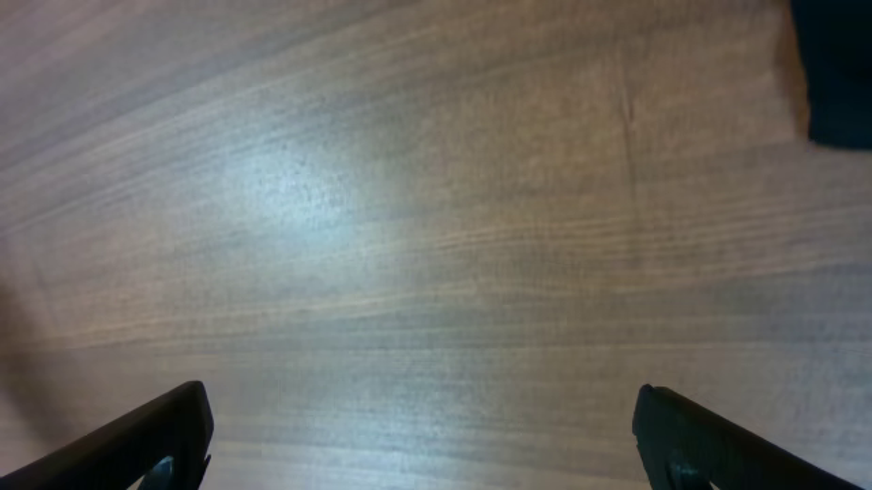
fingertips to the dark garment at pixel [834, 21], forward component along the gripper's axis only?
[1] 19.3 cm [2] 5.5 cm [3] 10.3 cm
3
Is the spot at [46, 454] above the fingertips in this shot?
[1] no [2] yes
1
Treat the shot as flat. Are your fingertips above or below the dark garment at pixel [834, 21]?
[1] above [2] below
2
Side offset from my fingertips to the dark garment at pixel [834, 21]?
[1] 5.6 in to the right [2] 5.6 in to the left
1
